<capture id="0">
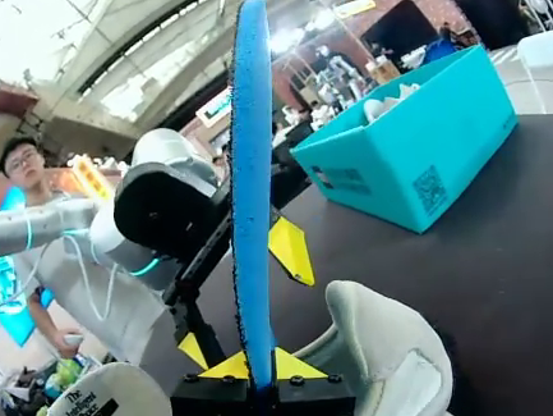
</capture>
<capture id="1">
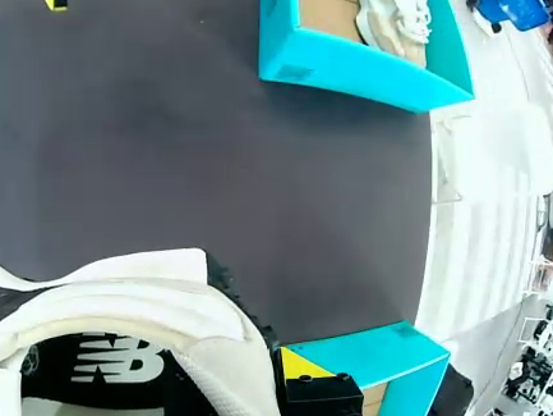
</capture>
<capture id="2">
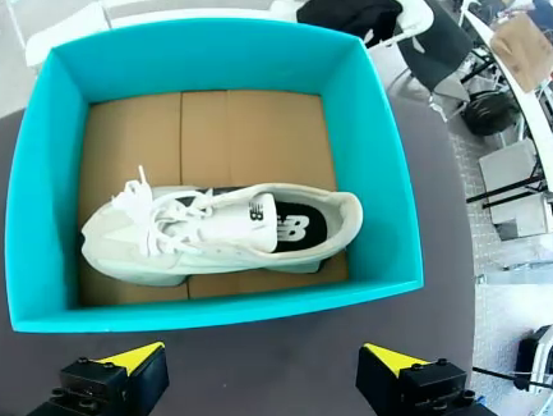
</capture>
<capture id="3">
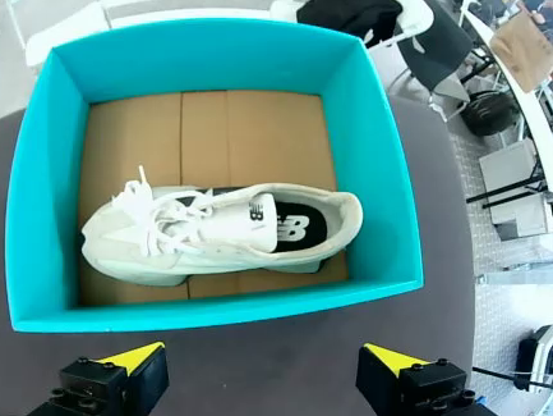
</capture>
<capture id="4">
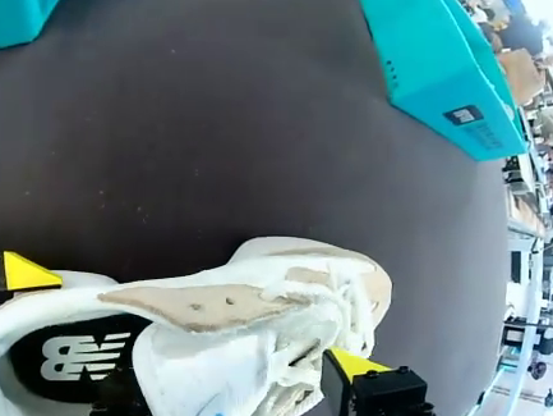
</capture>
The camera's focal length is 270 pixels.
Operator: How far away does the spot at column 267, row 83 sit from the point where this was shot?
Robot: around 23.3 cm
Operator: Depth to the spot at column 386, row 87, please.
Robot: around 32.9 cm
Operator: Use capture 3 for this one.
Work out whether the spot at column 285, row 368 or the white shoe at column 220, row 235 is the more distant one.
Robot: the spot at column 285, row 368
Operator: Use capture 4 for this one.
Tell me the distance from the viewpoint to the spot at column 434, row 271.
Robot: around 33.4 cm
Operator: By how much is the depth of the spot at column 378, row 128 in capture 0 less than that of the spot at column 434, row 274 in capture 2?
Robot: 13.7 cm
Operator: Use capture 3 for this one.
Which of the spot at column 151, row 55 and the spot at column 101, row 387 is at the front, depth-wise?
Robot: the spot at column 101, row 387
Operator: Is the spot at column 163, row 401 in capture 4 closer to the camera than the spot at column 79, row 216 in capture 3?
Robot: yes
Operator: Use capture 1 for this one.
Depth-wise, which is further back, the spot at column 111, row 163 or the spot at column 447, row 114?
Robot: the spot at column 447, row 114
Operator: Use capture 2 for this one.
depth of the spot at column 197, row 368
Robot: around 27.5 cm
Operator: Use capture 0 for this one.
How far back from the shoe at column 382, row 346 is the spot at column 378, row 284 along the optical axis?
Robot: around 18.2 cm
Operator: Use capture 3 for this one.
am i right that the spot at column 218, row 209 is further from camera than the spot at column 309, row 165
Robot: no
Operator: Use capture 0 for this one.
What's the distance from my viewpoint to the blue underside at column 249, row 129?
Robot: around 6.0 cm
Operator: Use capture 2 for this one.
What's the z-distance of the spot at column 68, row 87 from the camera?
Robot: around 23.6 cm
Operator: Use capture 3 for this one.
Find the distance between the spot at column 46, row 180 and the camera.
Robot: around 20.4 cm
